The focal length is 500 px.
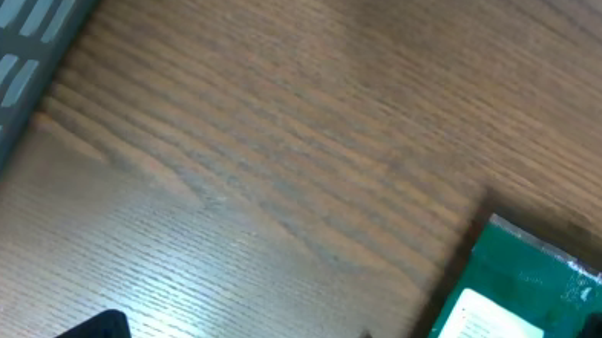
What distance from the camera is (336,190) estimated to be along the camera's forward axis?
1.008 ft

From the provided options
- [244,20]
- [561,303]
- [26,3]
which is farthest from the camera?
[244,20]

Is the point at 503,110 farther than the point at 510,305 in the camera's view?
Yes

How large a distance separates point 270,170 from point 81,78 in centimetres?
12.3

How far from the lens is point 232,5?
30.2 centimetres

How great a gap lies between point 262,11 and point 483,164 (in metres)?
0.17

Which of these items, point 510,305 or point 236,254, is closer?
point 510,305

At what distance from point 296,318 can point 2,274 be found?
0.18 metres

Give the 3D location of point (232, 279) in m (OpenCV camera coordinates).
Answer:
(-0.041, 0.067, 0.310)

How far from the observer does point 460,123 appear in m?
0.30

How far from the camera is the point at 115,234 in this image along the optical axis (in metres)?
0.31

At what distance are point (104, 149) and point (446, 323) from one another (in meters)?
0.22

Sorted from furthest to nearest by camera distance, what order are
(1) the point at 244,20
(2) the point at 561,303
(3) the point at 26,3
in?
(1) the point at 244,20
(2) the point at 561,303
(3) the point at 26,3

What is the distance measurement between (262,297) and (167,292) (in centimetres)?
5.7

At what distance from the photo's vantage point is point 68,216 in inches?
12.16

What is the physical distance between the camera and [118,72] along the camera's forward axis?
305 millimetres

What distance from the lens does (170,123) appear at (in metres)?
0.31

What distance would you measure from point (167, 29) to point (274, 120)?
3.25 inches

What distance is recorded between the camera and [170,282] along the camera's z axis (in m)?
0.31

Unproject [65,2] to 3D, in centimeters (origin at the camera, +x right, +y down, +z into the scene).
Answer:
(-11.3, -8.1, 25.0)

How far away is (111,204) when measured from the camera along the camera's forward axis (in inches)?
12.14

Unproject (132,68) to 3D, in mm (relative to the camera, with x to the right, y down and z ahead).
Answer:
(-99, -60, 304)
